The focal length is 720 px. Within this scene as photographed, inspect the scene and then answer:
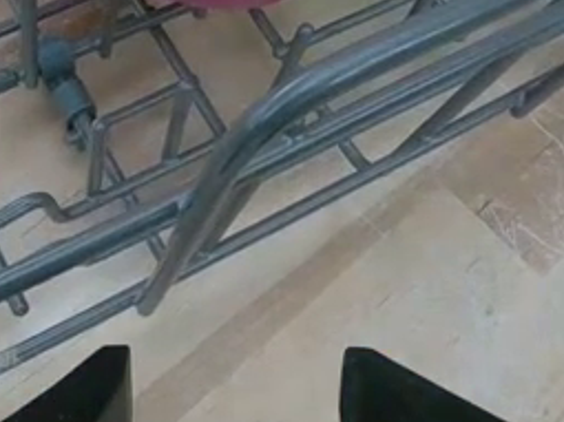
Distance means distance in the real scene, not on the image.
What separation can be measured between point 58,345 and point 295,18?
0.475 feet

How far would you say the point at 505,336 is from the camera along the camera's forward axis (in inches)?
9.36

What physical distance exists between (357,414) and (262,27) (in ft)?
0.62

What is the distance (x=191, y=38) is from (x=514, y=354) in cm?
14.8

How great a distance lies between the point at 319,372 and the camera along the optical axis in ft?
0.71

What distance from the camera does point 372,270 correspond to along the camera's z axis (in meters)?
0.23

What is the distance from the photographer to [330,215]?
239mm

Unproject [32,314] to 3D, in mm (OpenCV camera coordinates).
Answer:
(-72, 30, 198)

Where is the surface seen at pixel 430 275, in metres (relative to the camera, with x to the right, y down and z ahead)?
(0.046, 0.021, 0.240)

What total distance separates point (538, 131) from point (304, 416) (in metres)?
0.14

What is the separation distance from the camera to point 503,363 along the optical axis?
0.766 feet

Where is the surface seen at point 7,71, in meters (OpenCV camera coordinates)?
(-0.089, -0.045, 0.223)

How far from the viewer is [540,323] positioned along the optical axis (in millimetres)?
243

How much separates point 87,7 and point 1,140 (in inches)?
2.29

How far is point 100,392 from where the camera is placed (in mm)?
84

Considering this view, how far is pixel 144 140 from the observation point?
0.23 meters

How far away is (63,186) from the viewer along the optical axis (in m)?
0.21
